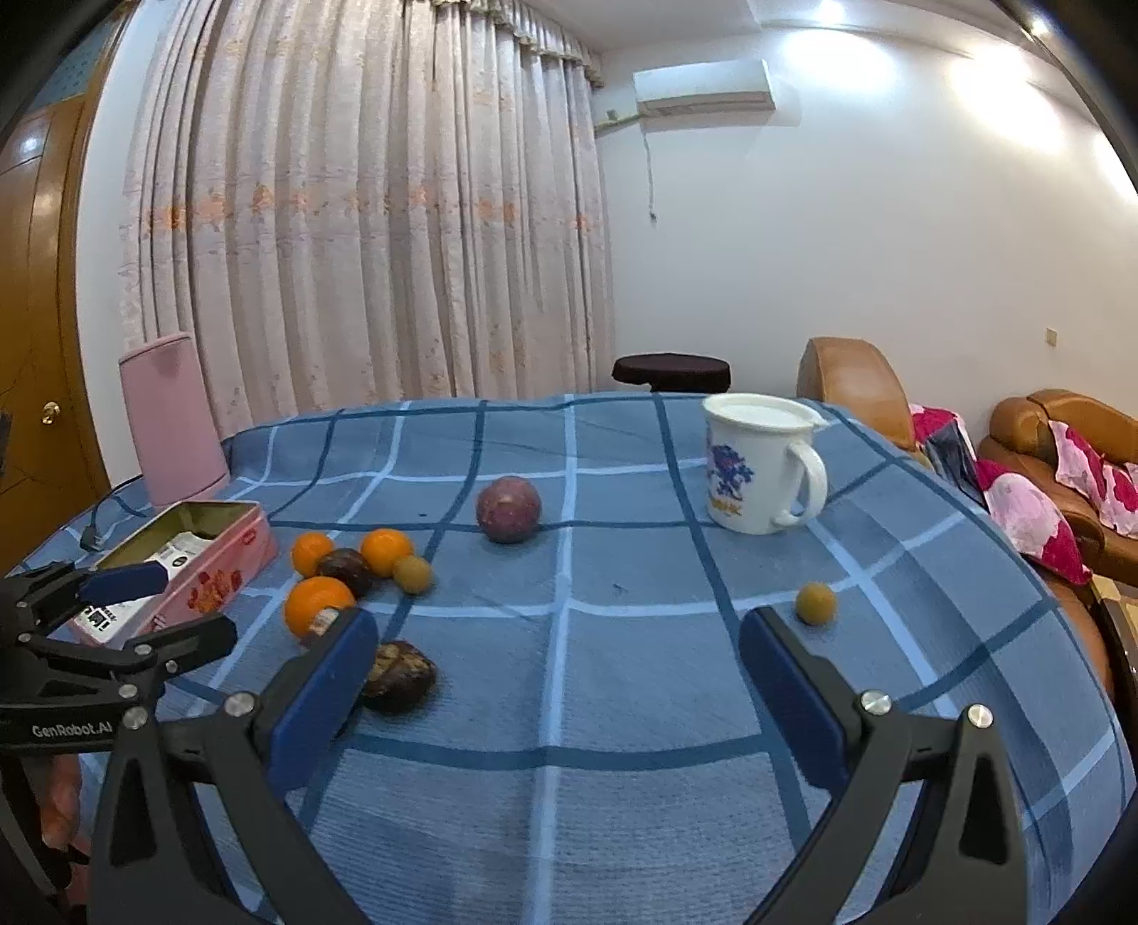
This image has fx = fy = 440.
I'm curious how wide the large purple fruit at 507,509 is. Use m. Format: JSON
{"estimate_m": 0.048}

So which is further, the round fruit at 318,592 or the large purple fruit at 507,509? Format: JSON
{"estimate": "large purple fruit"}

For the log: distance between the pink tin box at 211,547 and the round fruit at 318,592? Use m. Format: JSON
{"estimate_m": 0.122}

